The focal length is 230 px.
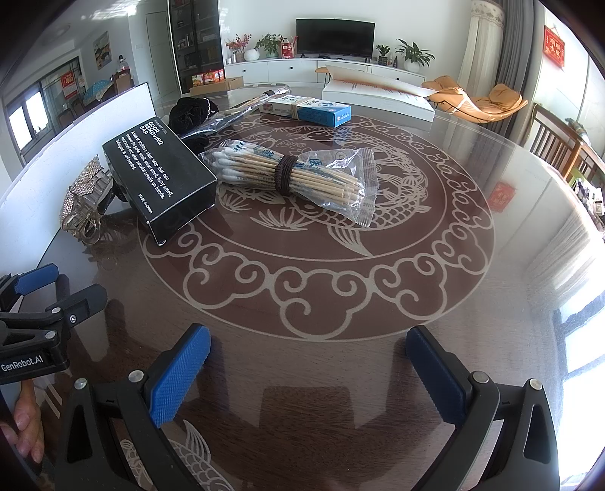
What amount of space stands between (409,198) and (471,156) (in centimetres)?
19.3

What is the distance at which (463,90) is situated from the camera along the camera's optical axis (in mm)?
1092

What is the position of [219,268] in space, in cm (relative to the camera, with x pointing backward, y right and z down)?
(-14.0, -5.5, 0.6)

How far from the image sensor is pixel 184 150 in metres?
0.142

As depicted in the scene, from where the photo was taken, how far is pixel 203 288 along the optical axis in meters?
0.131

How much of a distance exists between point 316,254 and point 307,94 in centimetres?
40.5

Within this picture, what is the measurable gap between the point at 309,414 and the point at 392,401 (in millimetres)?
41

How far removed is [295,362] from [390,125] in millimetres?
331

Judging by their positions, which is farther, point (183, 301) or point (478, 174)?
point (478, 174)

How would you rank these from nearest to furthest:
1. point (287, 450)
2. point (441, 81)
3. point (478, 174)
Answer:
point (287, 450), point (478, 174), point (441, 81)

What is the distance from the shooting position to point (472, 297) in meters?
0.125

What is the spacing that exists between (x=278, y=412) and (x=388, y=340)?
0.219 feet

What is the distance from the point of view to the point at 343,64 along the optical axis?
1.886m

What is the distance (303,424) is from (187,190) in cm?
15.0

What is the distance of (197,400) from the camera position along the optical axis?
0.092 m

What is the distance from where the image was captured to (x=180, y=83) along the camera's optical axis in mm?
2313

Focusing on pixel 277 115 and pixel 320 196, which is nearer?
pixel 320 196

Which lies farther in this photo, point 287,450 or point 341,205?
point 341,205

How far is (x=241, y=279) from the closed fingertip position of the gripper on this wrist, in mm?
47

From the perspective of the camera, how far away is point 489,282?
0.131m

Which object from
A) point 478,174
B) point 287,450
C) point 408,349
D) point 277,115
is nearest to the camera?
point 287,450

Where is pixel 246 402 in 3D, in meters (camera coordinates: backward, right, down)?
(-0.094, -0.029, 0.069)

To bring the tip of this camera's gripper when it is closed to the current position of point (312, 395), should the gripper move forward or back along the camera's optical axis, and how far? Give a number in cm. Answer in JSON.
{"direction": "back", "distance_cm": 3.2}

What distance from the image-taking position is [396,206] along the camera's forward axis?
174 millimetres

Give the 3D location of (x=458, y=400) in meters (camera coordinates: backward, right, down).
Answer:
(-0.055, 0.051, 0.047)

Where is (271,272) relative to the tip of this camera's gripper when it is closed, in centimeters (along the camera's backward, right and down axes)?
(-0.9, -2.2, -2.9)

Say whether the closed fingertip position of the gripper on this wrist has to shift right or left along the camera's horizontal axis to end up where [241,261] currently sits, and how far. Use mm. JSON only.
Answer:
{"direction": "left", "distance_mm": 42}
